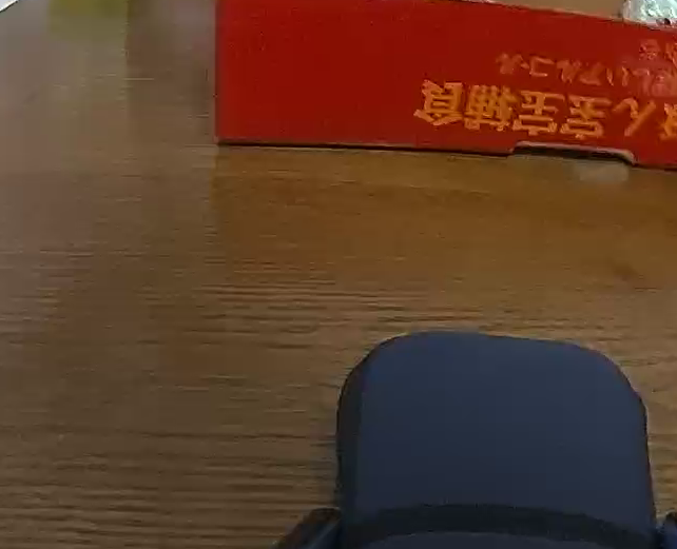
Operator: What's the range from the camera to the surface at (x=214, y=299)? Report lengths in metres. Return JSON.
Robot: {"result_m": 0.251}
Operator: From the viewpoint of this shot, is the surface at (x=505, y=185) under 0.2 m away? Return JSON.
Robot: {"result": false}
Operator: How far is the surface at (x=505, y=185) located from the surface at (x=155, y=494)? Report lengths in metres. Return JSON.
Robot: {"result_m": 0.205}
Operator: For the surface at (x=155, y=494) and the surface at (x=165, y=145), which is farther from the camera? Return JSON.
Robot: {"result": "surface at (x=165, y=145)"}
Operator: For this image, is the surface at (x=173, y=79) less than 0.2 m away from the camera? Return JSON.
Robot: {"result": false}
Operator: Quick one: depth of the surface at (x=163, y=342)? Report lengths in metres. Return JSON.
Robot: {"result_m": 0.232}
Operator: Distance of the surface at (x=130, y=320) from the lens? Report lengths in metres. Return JSON.
Robot: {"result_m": 0.240}
